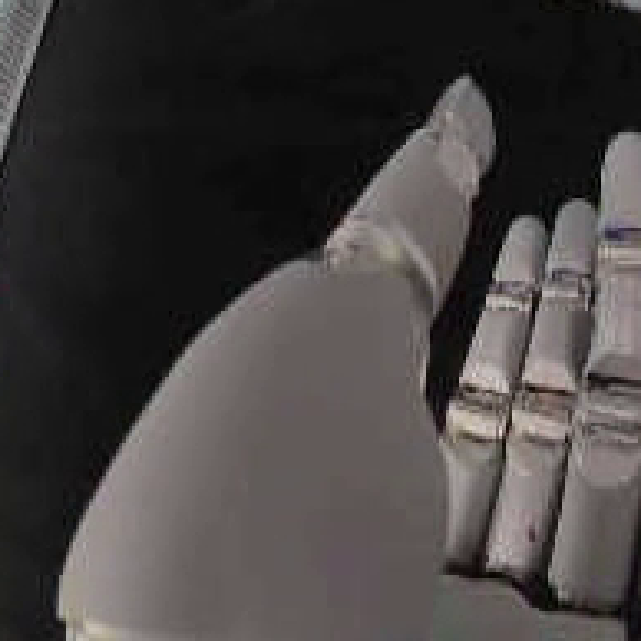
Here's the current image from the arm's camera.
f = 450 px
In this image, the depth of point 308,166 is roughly 74.5cm.
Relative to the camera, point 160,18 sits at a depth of 104.4cm.
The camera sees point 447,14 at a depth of 69.2cm.
